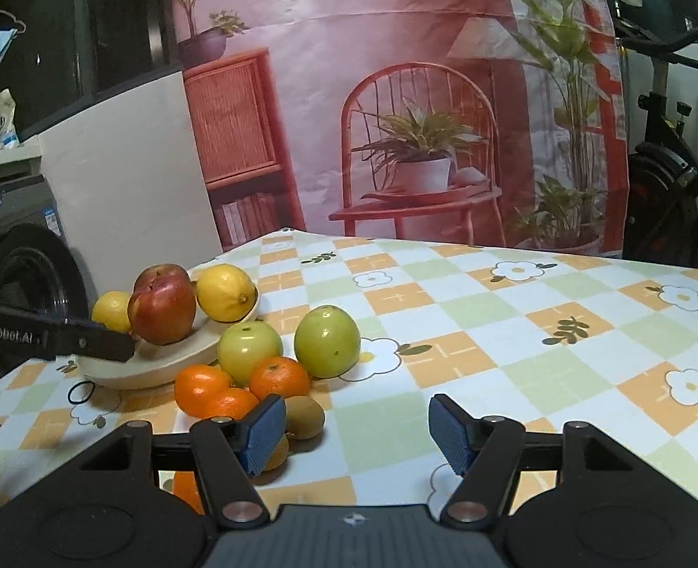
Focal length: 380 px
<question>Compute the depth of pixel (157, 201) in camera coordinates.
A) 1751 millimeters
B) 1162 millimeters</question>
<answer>B</answer>
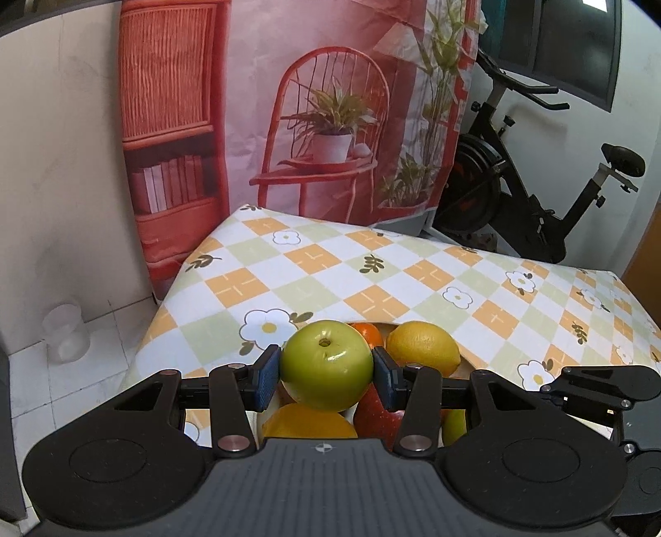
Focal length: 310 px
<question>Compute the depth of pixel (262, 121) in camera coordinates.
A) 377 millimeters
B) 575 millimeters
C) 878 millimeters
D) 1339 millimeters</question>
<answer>B</answer>
